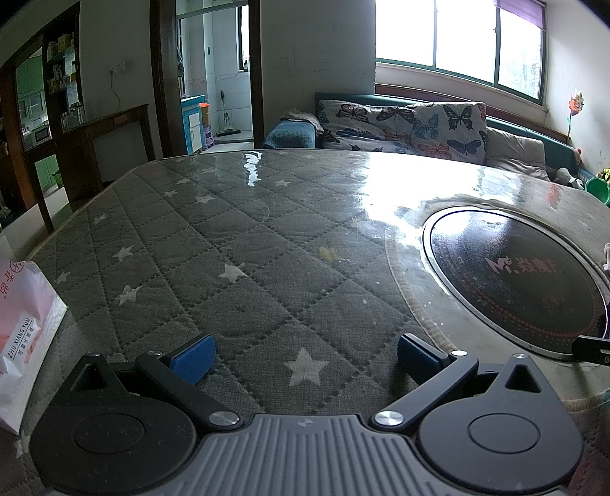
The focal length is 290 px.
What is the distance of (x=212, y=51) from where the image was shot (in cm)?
306.3

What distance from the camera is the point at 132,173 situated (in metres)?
0.454

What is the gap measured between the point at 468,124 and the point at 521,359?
1932mm

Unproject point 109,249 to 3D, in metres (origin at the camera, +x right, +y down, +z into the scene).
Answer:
(-0.208, -0.021, 0.246)

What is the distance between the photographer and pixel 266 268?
0.219m

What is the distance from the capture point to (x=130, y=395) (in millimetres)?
63

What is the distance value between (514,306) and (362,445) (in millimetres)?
202

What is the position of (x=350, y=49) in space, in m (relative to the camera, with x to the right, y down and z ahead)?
(0.284, -1.464, 1.458)

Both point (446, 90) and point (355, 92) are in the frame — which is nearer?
point (355, 92)

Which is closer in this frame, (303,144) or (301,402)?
(301,402)

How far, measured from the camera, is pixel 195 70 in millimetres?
3043

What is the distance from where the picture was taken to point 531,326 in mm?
166

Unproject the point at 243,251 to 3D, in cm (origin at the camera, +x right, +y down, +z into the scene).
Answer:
(-5.4, -1.5, 23.7)

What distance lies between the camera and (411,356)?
0.126 meters

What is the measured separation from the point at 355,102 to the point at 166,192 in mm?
1648

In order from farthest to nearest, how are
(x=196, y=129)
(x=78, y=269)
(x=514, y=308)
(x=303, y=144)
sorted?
(x=196, y=129), (x=303, y=144), (x=78, y=269), (x=514, y=308)

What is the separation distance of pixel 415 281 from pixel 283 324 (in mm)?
107

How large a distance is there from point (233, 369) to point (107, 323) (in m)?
0.110

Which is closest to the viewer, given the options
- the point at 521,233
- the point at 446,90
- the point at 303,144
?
the point at 521,233

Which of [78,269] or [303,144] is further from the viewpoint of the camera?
[303,144]

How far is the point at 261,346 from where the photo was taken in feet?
0.531

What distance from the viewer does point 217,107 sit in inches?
142.41

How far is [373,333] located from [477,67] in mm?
3070
